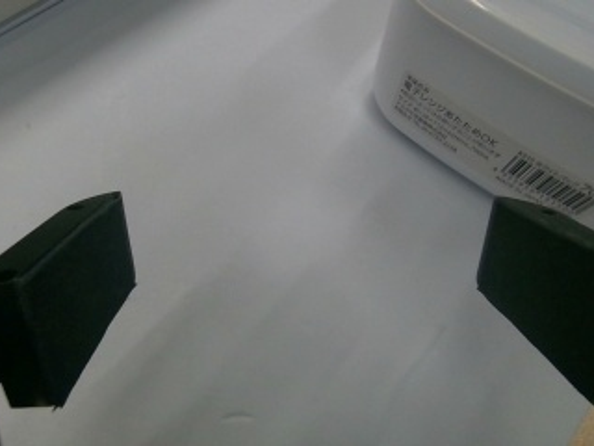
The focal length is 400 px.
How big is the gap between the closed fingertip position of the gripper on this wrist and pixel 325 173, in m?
0.04

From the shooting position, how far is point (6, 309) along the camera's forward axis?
0.199 feet

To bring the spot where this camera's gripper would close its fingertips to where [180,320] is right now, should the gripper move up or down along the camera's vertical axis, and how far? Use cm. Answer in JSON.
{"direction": "down", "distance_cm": 2.9}

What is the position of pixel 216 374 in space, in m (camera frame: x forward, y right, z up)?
(0.120, -0.024, -0.045)

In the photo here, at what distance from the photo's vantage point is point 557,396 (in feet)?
0.41

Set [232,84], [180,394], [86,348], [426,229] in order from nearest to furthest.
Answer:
[86,348] → [180,394] → [426,229] → [232,84]

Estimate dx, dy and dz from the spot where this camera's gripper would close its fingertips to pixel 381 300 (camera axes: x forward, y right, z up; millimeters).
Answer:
(21, 23, -23)

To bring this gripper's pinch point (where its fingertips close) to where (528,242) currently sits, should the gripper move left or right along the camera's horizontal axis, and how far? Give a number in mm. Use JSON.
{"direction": "right", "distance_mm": 44}

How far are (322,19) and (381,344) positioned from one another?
0.477ft

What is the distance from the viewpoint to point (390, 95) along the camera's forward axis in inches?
5.60

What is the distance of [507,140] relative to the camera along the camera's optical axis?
0.409 feet

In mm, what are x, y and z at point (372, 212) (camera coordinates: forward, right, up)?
(146, 27, 4)

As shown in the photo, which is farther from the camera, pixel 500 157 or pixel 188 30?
pixel 188 30

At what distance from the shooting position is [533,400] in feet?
0.40

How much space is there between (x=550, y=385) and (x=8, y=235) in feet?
0.60

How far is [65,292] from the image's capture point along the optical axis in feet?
0.23

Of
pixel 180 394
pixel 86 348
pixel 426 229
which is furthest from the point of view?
pixel 426 229

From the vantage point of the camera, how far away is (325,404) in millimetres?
118

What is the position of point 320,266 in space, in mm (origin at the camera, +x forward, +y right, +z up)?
(136, 8, -15)

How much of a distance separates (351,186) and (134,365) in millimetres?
94

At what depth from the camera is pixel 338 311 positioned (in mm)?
130

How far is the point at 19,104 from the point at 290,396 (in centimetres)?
15.3

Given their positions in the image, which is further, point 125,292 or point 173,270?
point 173,270

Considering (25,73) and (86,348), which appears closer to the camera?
(86,348)

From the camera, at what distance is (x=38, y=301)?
0.207ft

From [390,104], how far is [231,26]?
0.284ft

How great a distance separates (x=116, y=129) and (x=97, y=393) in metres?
0.10
